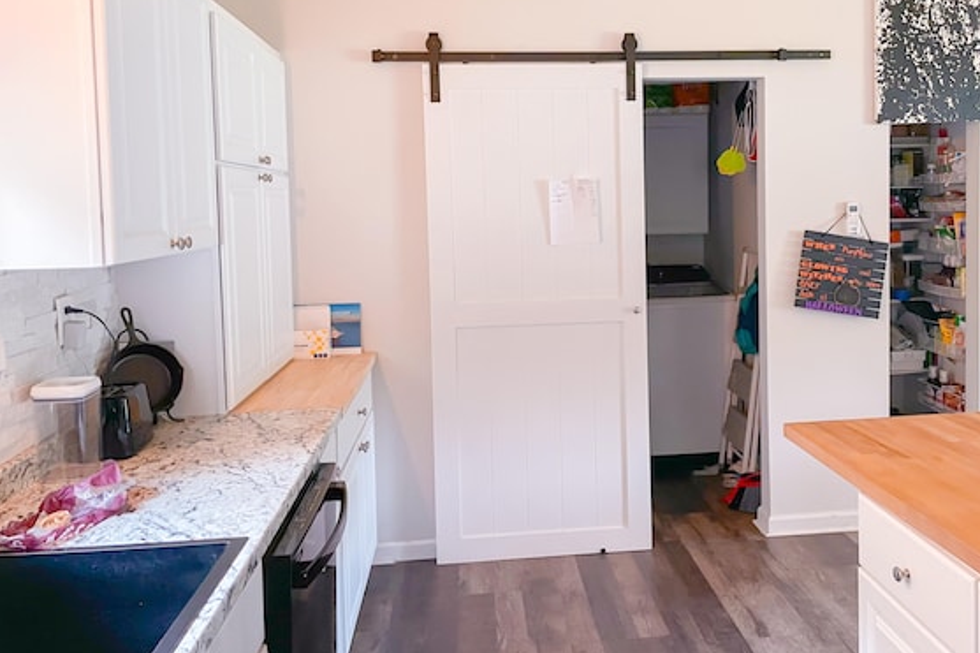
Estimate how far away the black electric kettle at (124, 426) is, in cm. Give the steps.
Edges: (126, 384), (126, 459)
True span ≈ 18.2 cm
Span in the image = 459 − 384 = 75 px
Focal length ≈ 740 px
Depth = focal length × true span / span in the image = 740 × 18.2 / 75 = 179.6 cm
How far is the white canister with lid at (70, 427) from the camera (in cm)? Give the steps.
Edges: (65, 376), (65, 480)
True span ≈ 25.1 cm
Span in the image = 480 − 376 = 104 px
Depth = focal length × true span / span in the image = 740 × 25.1 / 104 = 178.6 cm
